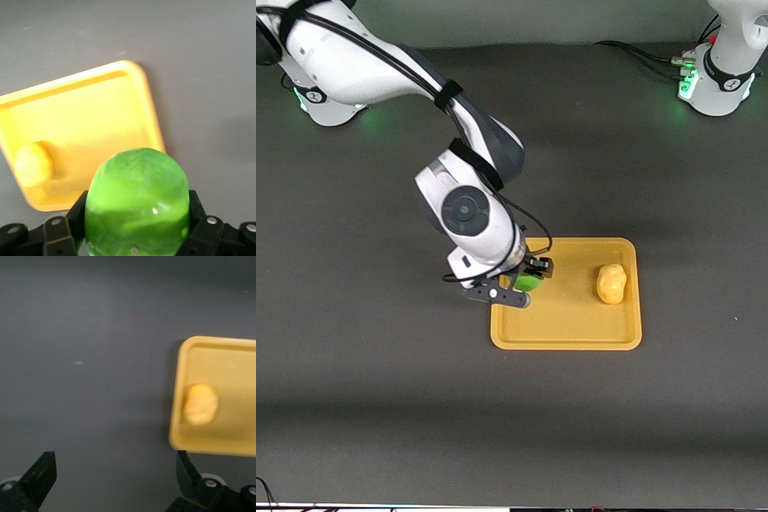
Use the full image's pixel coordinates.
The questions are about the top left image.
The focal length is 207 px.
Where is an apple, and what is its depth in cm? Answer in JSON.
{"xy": [137, 205], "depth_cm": 11.0}
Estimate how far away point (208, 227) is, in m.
0.105
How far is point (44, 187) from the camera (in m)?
0.449
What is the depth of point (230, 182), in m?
0.383
